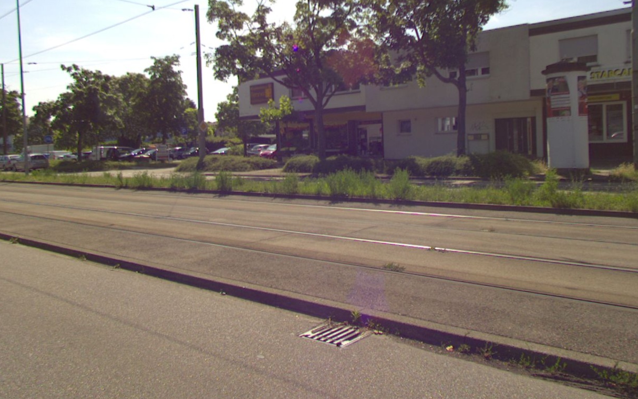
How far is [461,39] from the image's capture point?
22.2 m

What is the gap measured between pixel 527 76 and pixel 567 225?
65.8 feet

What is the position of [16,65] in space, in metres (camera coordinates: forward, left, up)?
(23.94, 14.38, 6.15)

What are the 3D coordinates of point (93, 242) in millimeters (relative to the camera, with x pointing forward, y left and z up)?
(8865, 3841, -703)

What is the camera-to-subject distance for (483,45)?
27927 millimetres

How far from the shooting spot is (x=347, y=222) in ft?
33.0

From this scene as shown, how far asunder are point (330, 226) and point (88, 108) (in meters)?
38.3

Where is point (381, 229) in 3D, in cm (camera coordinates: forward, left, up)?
(901, -105, -49)

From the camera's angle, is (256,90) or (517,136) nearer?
(517,136)

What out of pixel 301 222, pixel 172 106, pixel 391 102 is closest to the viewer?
pixel 301 222

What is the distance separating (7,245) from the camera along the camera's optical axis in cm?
940

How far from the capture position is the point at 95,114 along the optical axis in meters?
44.2

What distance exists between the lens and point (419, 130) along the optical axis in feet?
108

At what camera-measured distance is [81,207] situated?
1433 cm

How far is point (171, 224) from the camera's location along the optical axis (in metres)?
10.7

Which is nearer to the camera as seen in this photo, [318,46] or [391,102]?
[318,46]

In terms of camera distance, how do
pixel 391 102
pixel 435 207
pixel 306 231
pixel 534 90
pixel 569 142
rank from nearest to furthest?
pixel 306 231 < pixel 435 207 < pixel 569 142 < pixel 534 90 < pixel 391 102

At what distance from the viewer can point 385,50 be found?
83.0 feet

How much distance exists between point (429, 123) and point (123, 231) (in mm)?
25496

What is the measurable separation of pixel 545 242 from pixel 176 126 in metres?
42.9

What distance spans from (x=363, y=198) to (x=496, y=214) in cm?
339

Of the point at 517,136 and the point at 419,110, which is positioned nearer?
the point at 517,136

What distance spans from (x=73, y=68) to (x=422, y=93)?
33.0 metres
